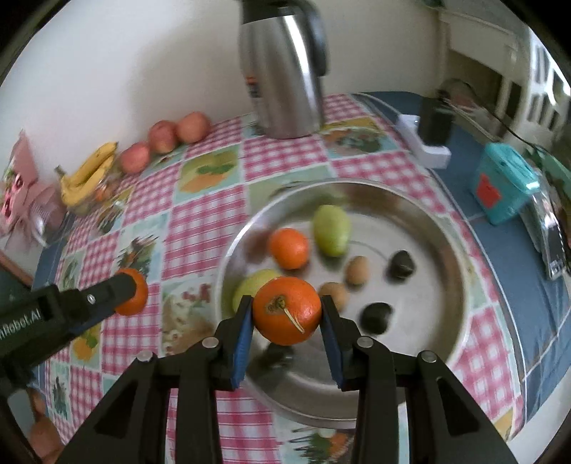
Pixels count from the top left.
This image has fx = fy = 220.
In terms of depth, which comes first from the camera: the loose orange or the steel jug?
The loose orange.
Quick one: is the loose orange under 8.7cm wide?
Yes.
